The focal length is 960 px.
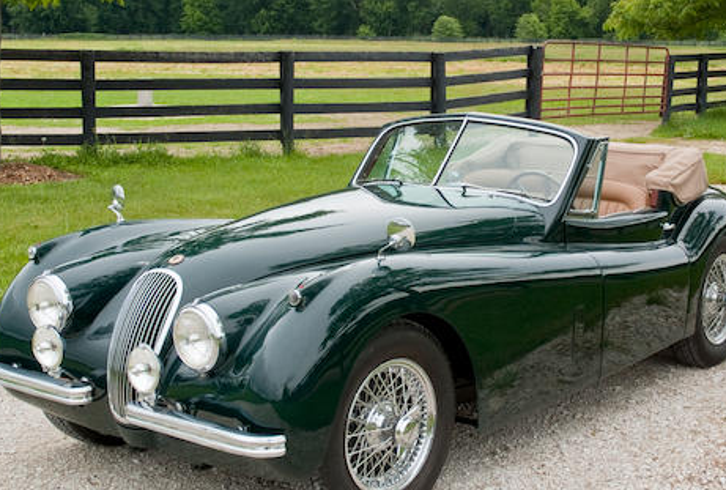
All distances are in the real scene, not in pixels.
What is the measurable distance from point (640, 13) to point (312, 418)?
792 inches

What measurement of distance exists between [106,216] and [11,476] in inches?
221

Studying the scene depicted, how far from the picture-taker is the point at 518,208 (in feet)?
15.9

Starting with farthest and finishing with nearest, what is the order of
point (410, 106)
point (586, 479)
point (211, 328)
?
point (410, 106)
point (586, 479)
point (211, 328)

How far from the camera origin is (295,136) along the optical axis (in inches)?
596

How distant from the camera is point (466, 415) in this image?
4.25 meters

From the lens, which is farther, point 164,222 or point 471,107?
point 471,107

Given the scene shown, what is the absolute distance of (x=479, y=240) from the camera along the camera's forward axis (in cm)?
454

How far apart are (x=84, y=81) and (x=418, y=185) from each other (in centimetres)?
931

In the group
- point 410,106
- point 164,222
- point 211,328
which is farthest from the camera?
point 410,106

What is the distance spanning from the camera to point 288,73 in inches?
575

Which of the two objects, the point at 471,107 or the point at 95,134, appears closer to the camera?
the point at 95,134

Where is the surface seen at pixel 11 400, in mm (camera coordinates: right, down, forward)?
(-1880, 835, 5260)

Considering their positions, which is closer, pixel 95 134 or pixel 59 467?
pixel 59 467

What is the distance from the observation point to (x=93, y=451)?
4608 mm

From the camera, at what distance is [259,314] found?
11.9 ft

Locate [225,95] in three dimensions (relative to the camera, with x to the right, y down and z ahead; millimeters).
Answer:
(-5262, -5758, 37296)

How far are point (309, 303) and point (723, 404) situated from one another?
273 centimetres

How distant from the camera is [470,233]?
4.54 meters

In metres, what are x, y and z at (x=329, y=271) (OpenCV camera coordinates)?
(-0.13, 0.10, 3.73)

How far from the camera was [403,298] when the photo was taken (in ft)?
12.2

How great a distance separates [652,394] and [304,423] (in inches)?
103

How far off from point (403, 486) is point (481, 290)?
2.83ft
